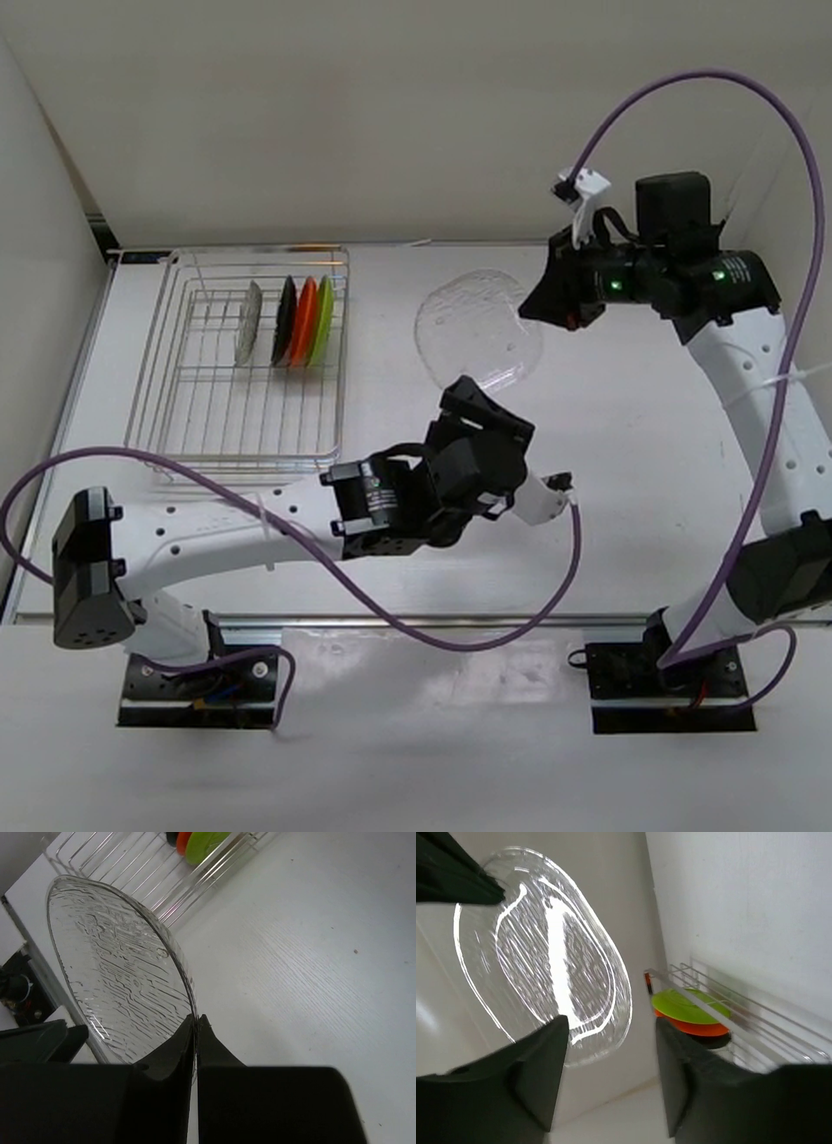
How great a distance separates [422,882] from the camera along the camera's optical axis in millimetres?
154

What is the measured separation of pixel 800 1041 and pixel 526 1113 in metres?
0.430

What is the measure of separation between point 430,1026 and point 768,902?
713 mm

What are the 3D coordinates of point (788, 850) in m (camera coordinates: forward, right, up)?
(0.316, 0.193, 0.161)

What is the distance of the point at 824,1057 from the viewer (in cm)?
36.2

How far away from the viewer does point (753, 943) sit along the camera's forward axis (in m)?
0.419

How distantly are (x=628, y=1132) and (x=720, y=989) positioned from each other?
522mm

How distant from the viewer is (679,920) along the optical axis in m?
0.611

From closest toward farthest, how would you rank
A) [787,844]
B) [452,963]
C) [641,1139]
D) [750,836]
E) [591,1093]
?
1. [787,844]
2. [750,836]
3. [452,963]
4. [641,1139]
5. [591,1093]

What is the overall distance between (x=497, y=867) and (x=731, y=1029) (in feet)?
1.051

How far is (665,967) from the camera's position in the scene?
0.789 metres

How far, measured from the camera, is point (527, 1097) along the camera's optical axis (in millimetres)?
89

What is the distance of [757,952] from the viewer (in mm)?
420

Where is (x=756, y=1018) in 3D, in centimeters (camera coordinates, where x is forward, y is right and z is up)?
(46.7, 23.0, -5.3)

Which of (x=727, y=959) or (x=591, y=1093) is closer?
(x=727, y=959)

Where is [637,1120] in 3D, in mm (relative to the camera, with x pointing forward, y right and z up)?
(819, 43, -408)

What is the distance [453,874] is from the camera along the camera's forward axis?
0.155m

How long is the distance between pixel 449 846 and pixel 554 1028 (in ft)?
0.399

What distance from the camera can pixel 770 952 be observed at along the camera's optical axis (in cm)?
39.5

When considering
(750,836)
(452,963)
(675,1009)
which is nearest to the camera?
(750,836)

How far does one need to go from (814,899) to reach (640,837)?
17.81 inches

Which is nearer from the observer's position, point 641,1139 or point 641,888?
point 641,888

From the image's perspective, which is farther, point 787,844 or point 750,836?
point 750,836
